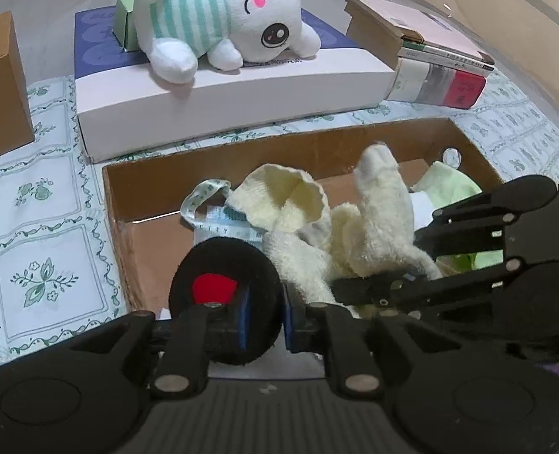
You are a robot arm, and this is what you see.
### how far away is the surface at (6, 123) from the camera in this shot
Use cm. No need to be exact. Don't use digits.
Twenty-one centimetres.

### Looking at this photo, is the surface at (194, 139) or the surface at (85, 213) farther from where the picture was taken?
The surface at (194, 139).

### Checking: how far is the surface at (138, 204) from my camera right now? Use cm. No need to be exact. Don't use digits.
Twenty-one centimetres.

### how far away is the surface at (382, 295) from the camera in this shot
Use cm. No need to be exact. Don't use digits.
Seventeen centimetres.

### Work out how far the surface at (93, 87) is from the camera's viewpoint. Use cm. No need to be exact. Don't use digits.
Twenty-two centimetres.

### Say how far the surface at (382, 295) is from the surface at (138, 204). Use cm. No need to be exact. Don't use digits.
Seventeen centimetres.

